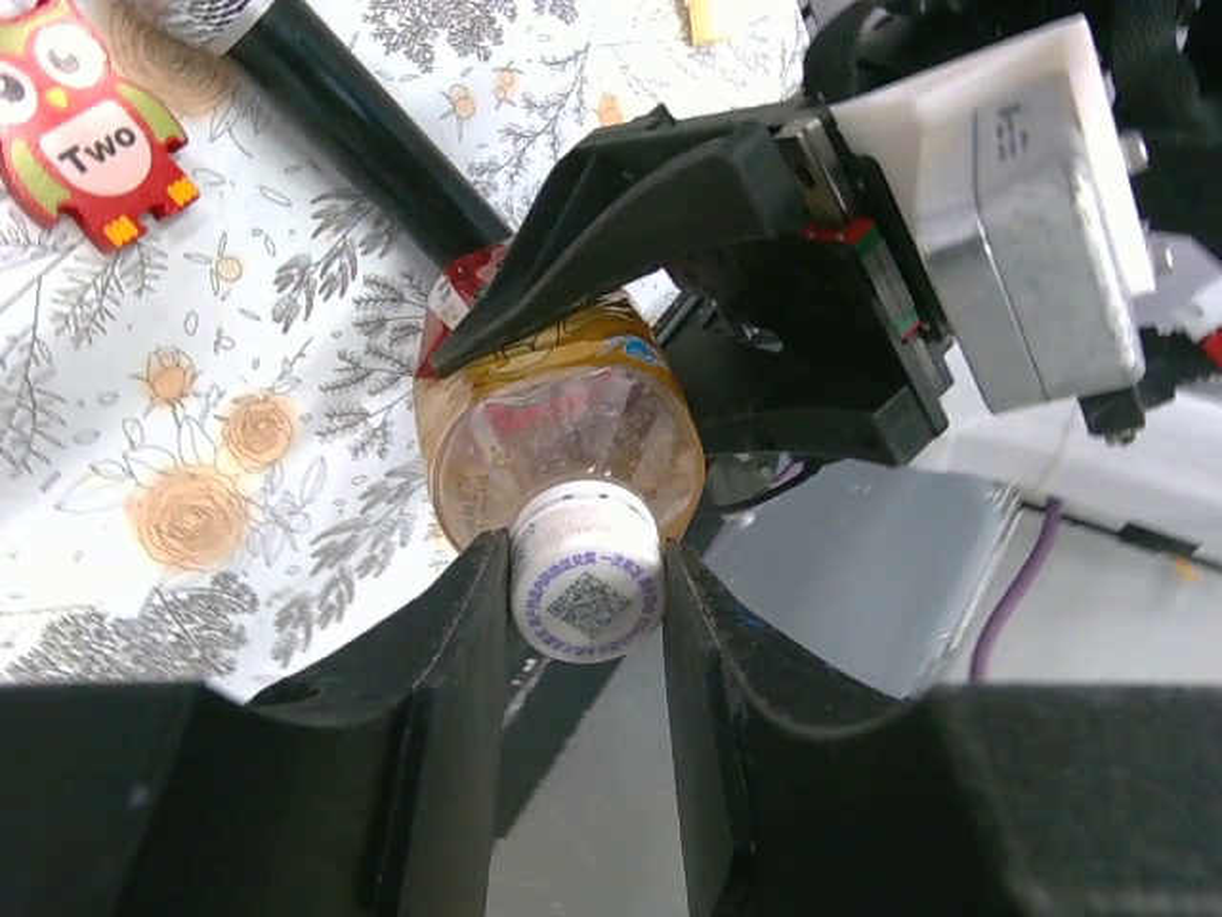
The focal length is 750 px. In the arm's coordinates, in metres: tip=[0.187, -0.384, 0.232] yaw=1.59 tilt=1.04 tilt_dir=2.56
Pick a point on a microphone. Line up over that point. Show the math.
Microphone: at (294, 58)
Going straight down, the gripper lands at: (589, 556)
Gap right in the image ≈ 0.010 m (measured parallel to the ground, though from here the point appears left of the landing spot)
Gap up in the image ≈ 0.149 m
Image right, in the arm's axes = (cos(yaw), sin(yaw)) = (cos(1.59), sin(1.59)) = (-0.019, 1.000)
Image up, in the arm's axes = (-sin(yaw), cos(yaw)) = (-1.000, -0.019)
Move = gap right × image right + gap up × image up = 0.010 × (-0.019, 1.000) + 0.149 × (-1.000, -0.019) = (-0.149, 0.007) m
Target = tip + move = (0.187, -0.384) + (-0.149, 0.007) = (0.038, -0.377) m
Distance to move = √((-0.149)² + 0.007²) = 0.149 m
Lined up to begin with (within 0.02 m)? 0.149 ≥ 0.02, so no
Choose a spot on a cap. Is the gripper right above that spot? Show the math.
Cap: at (587, 597)
Going straight down, the gripper lands at: (589, 556)
Gap right in the image ≈ -0.008 m
Gap up in the image ≈ -0.005 m
Image right, in the arm's axes = (cos(yaw), sin(yaw)) = (cos(1.59), sin(1.59)) = (-0.019, 1.000)
Image up, in the arm's axes = (-sin(yaw), cos(yaw)) = (-1.000, -0.019)
Move = gap right × image right + gap up × image up = -0.008 × (-0.019, 1.000) + (-0.005) × (-1.000, -0.019) = (0.005, -0.008) m
Target = tip + move = (0.187, -0.384) + (0.005, -0.008) = (0.192, -0.392) m
Distance to move = √(0.005² + (-0.008)²) = 0.009 m
Lined up (within 0.02 m)? 0.009 < 0.02, so yes
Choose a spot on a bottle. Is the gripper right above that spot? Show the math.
Bottle: at (562, 440)
Going straight down, the gripper lands at: (589, 556)
Gap right in the image ≈ 0.010 m (measured parallel to the ground, though from here the point appears left of the landing spot)
Gap up in the image ≈ 0.022 m
Image right, in the arm's axes = (cos(yaw), sin(yaw)) = (cos(1.59), sin(1.59)) = (-0.019, 1.000)
Image up, in the arm's axes = (-sin(yaw), cos(yaw)) = (-1.000, -0.019)
Move = gap right × image right + gap up × image up = 0.010 × (-0.019, 1.000) + 0.022 × (-1.000, -0.019) = (-0.022, 0.010) m
Target = tip + move = (0.187, -0.384) + (-0.022, 0.010) = (0.165, -0.374) m
Distance to move = √((-0.022)² + 0.010²) = 0.024 m
Lined up (within 0.02 m)? 0.024 ≥ 0.02, so no
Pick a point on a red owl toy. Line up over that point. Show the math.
Red owl toy: at (86, 138)
Going straight down, the gripper lands at: (589, 556)
Gap right in the image ≈ -0.049 m
Gap up in the image ≈ 0.114 m
Image right, in the arm's axes = (cos(yaw), sin(yaw)) = (cos(1.59), sin(1.59)) = (-0.019, 1.000)
Image up, in the arm's axes = (-sin(yaw), cos(yaw)) = (-1.000, -0.019)
Move = gap right × image right + gap up × image up = -0.049 × (-0.019, 1.000) + 0.114 × (-1.000, -0.019) = (-0.113, -0.051) m
Target = tip + move = (0.187, -0.384) + (-0.113, -0.051) = (0.074, -0.435) m
Distance to move = √((-0.113)² + (-0.051)²) = 0.124 m
Lined up to begin with (within 0.02 m)? 0.124 ≥ 0.02, so no
